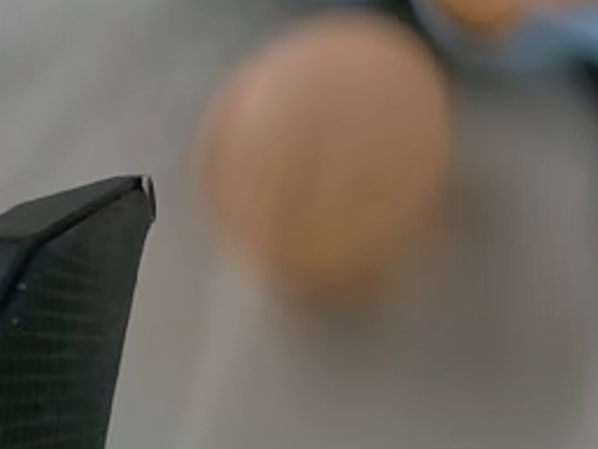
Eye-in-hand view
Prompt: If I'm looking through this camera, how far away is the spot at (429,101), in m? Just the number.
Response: 0.155

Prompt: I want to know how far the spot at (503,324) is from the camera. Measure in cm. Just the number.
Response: 16.2

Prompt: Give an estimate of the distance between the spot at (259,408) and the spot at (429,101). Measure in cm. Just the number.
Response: 5.8

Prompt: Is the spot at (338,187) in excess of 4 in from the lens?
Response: yes

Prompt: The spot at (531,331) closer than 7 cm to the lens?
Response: no

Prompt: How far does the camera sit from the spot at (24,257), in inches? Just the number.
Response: 3.0

